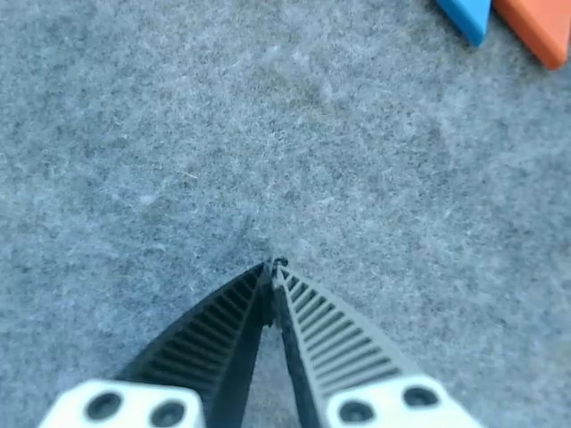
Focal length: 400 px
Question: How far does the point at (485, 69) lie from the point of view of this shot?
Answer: It's about 13.3 cm away.

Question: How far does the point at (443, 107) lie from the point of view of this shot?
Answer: It's about 13.3 cm away.

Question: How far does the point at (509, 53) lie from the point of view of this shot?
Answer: It's about 13.3 cm away.

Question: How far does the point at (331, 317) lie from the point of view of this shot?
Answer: It's about 9.5 cm away.

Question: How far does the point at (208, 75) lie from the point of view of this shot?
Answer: It's about 13.9 cm away.

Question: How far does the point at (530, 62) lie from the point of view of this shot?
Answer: It's about 13.2 cm away.

